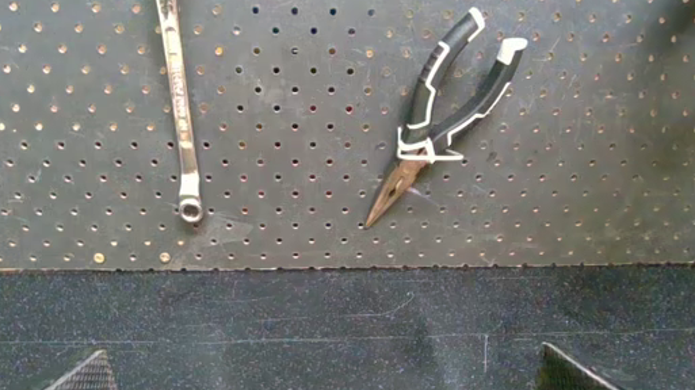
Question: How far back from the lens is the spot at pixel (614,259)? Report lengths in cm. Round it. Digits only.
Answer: 39

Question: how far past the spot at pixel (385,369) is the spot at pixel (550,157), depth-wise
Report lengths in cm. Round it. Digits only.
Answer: 7

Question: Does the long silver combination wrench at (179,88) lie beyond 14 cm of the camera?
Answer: Yes

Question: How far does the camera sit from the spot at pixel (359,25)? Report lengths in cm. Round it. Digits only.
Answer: 30

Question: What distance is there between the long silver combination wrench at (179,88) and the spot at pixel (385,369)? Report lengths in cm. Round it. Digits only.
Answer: 23

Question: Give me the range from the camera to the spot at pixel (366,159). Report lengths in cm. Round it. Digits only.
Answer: 33

